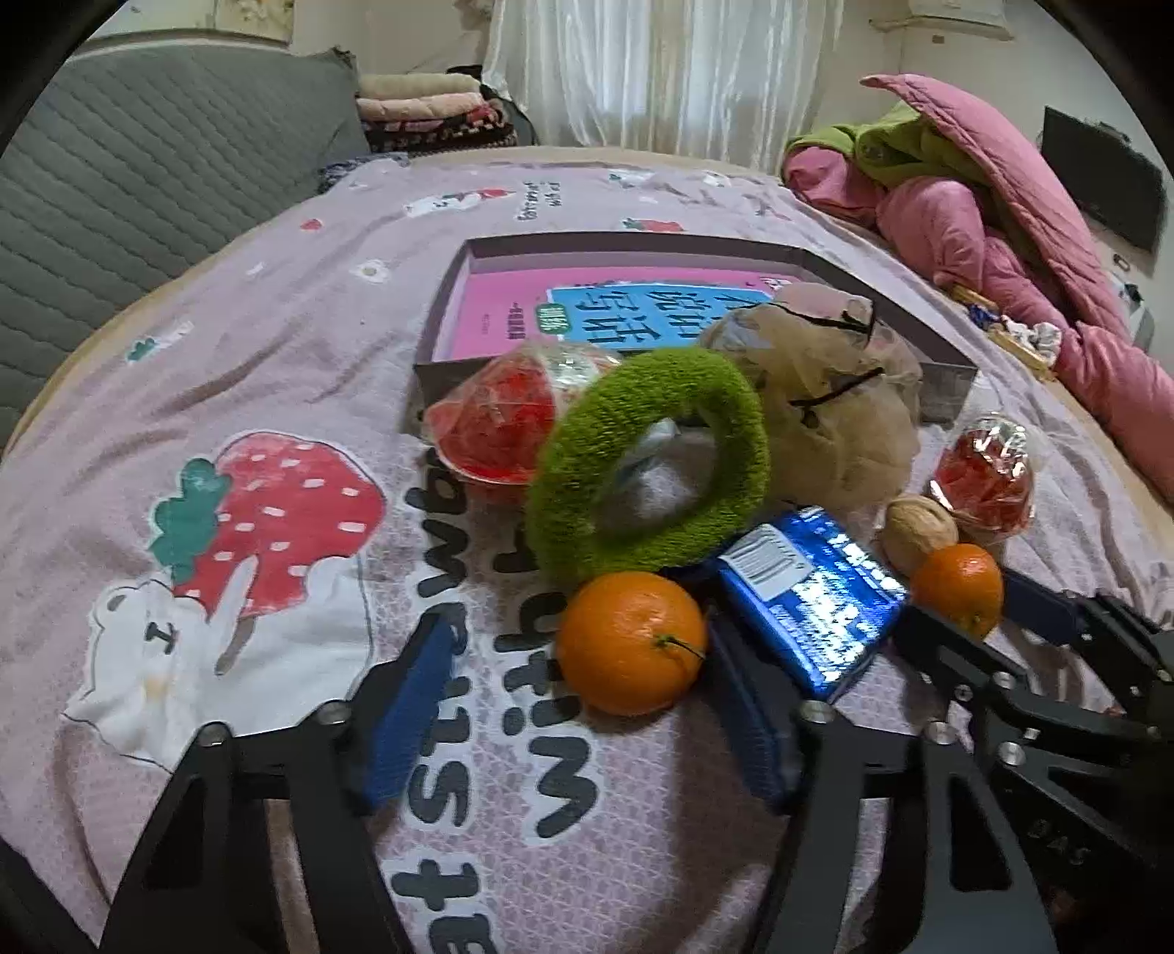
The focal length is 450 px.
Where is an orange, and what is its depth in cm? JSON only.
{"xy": [629, 647], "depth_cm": 9.7}
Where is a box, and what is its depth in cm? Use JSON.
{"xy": [491, 303], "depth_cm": 26.9}
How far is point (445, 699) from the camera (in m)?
0.106
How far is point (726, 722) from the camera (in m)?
0.092
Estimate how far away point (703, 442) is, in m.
0.137
